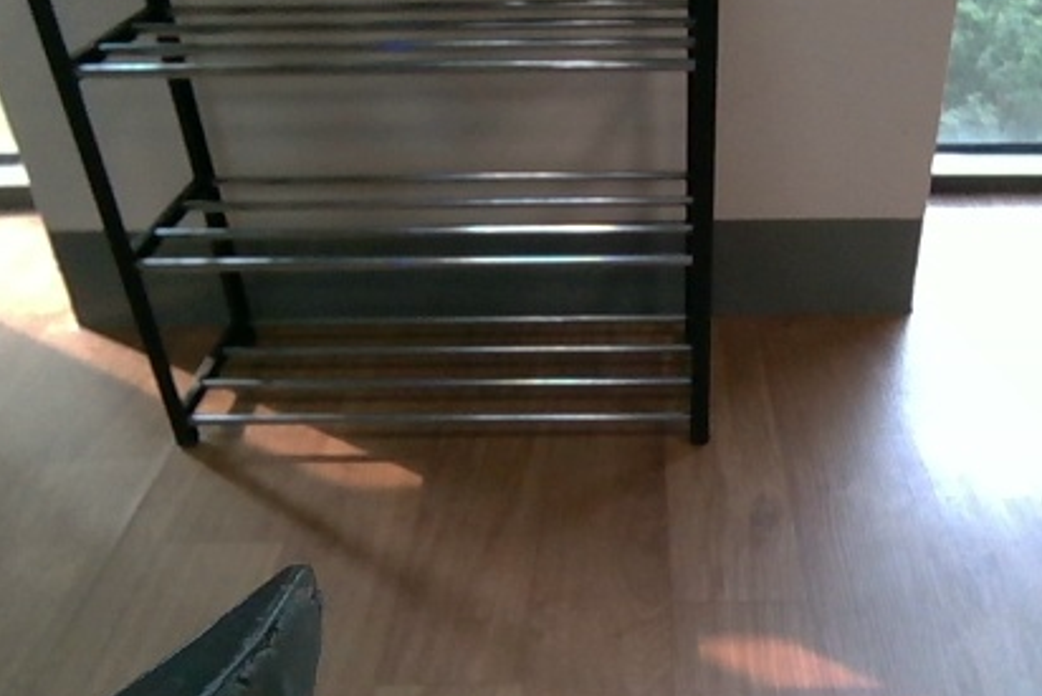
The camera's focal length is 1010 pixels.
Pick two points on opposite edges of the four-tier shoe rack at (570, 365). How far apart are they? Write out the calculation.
Physical span ≈ 51.4 cm
Opposite edges: (61, 101), (714, 101)
Span in the image = 714 - 61 = 653 px
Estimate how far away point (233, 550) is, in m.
0.83
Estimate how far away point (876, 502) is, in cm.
87.9
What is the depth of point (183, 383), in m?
1.03
